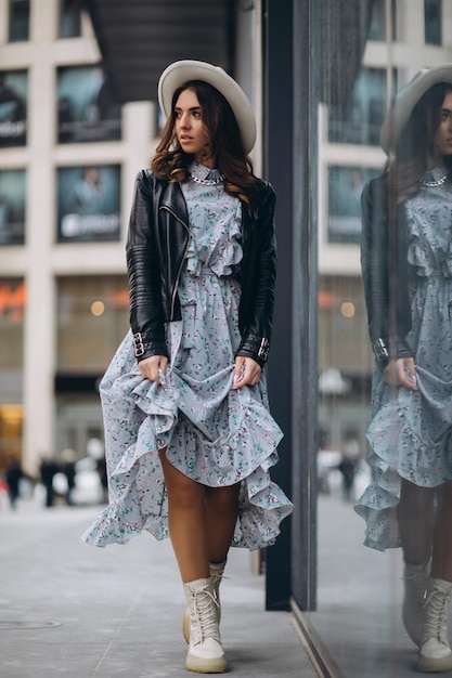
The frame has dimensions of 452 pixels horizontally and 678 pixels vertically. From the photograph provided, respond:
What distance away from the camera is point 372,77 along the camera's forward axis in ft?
7.79

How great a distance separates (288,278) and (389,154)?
9.03ft

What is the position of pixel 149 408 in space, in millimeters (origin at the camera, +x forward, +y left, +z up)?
(3340, 218, -198)

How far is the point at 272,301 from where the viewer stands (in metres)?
3.60

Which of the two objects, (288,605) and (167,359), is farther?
(288,605)

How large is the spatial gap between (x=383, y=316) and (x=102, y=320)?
3943cm

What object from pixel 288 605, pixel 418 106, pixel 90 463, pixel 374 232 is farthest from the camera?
pixel 90 463

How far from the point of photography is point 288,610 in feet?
15.8

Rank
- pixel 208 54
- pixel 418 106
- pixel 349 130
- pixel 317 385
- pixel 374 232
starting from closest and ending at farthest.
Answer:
pixel 418 106 → pixel 374 232 → pixel 349 130 → pixel 317 385 → pixel 208 54

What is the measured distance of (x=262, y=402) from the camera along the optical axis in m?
3.58

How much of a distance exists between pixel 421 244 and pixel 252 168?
1809 mm

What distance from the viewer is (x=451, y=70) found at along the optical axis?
1.76m

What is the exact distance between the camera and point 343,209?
116 inches

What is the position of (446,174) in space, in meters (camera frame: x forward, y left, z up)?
(1.97, -0.37, 0.27)

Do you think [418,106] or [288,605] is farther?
[288,605]

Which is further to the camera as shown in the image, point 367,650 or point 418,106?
point 367,650

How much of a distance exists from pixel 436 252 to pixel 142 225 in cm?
165

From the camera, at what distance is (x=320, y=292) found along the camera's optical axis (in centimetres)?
381

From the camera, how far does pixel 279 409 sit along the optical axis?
4.73 m

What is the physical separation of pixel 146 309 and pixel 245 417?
1.39ft

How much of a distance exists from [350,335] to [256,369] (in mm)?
665

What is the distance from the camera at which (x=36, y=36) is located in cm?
4156

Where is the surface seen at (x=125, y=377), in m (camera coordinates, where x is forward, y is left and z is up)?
(3.50, 0.30, -0.11)
